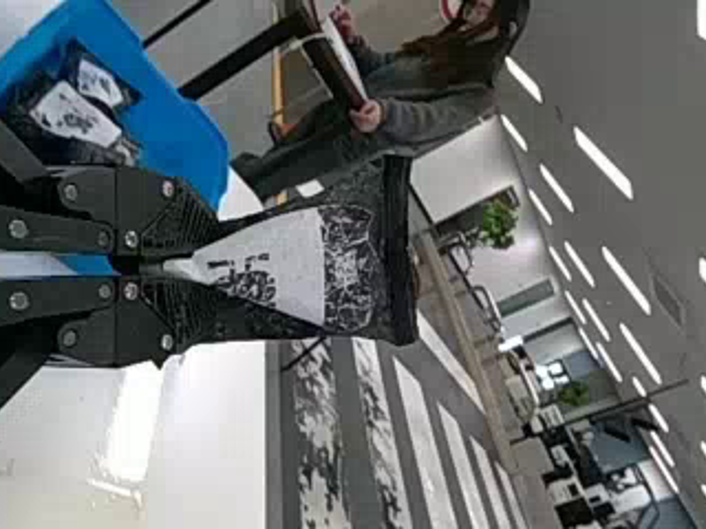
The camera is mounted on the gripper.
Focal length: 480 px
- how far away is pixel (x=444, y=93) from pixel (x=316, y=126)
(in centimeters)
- ~44.3 cm
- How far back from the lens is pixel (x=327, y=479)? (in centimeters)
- ~216.2 cm
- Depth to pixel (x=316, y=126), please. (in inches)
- ~63.3 in
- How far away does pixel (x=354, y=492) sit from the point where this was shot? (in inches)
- ~90.8 in
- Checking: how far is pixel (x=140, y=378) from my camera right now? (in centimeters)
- ~44.4 cm
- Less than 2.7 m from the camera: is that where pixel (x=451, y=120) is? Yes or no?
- yes
